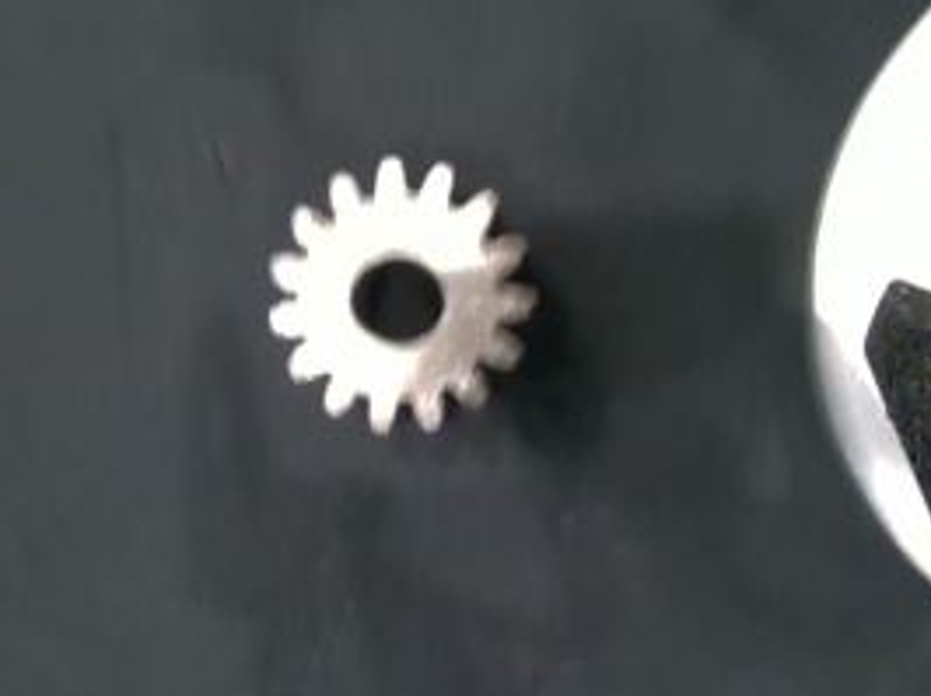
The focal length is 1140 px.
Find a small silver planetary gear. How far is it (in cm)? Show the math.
Position in the image: (400, 232)
Edge pixels: (283, 289), (534, 304)
Size in the image = √((534 − 283)² + (304 − 289)²) = 251 px
Actual size ≈ 4.0 cm
Depth = focal length × actual size ÷ size in the image = 1140 × 4.0 ÷ 251 = 18.2 cm
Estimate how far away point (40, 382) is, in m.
0.214
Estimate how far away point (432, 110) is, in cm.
19.9
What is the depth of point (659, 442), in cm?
19.7
